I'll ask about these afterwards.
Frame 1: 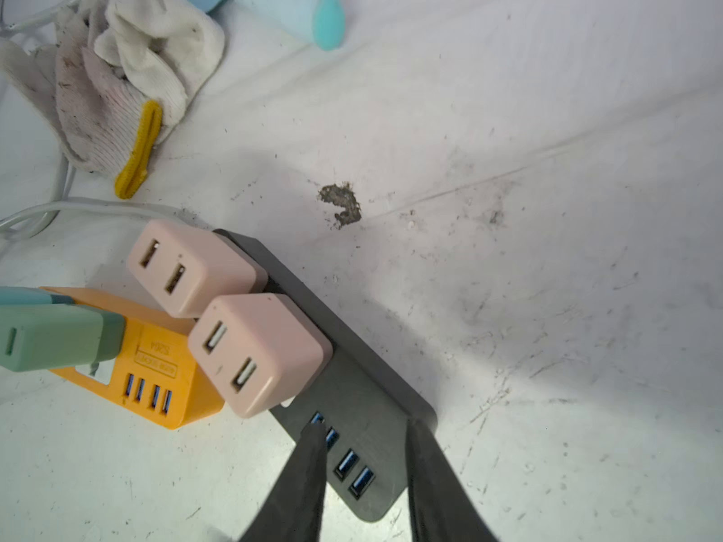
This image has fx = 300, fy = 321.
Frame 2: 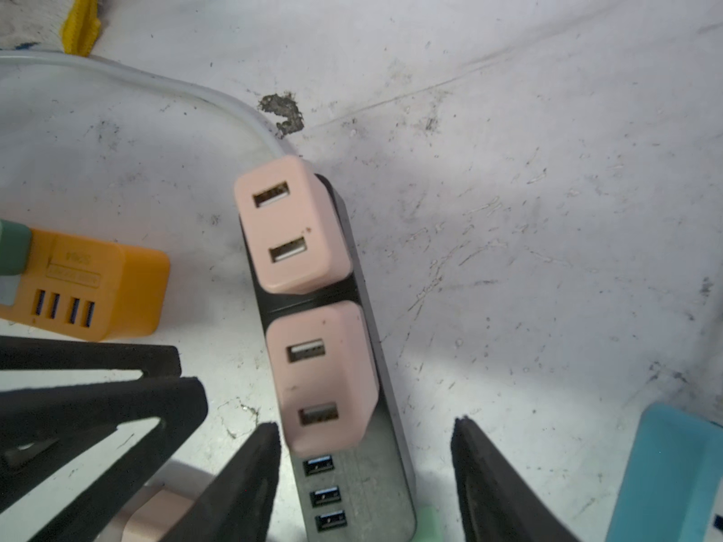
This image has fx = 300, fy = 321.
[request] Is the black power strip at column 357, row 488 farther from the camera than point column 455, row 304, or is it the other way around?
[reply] point column 455, row 304
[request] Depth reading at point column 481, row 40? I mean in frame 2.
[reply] 6.7 in
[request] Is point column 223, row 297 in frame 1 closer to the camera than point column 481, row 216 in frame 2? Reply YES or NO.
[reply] YES
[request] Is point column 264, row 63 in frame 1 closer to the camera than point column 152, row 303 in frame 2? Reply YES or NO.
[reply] NO
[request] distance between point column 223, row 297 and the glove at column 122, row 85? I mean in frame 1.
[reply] 9.2 in
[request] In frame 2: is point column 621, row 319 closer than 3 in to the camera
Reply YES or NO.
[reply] NO
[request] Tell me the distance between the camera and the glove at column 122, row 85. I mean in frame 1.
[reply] 9.4 in
